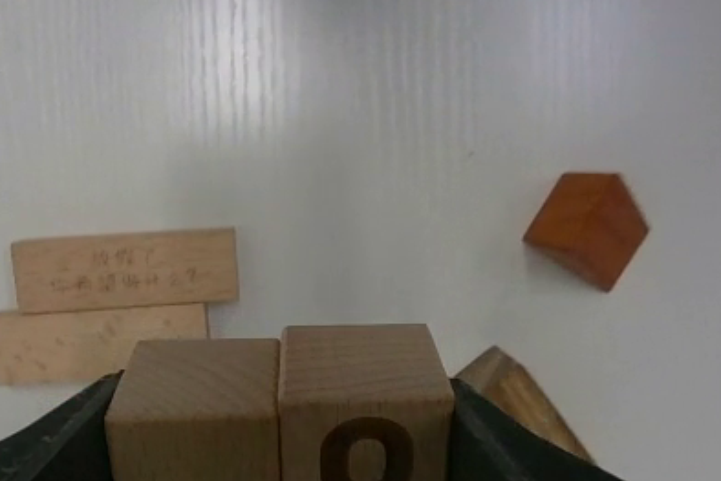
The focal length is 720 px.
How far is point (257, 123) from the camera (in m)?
0.250
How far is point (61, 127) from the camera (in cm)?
24.4
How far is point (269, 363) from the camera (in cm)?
13.9
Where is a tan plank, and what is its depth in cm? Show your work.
Location: (83, 273)
Endpoints: (14, 277), (235, 263)
Size in the image = √((235 - 14)² + (277 - 263)²) = 221 px
Actual size ≈ 7.4 cm
Distance from the camera = focal length × actual size / size in the image = 720 × 7.4 / 221 = 24.1 cm
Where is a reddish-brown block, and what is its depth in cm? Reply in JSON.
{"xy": [588, 227], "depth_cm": 23.0}
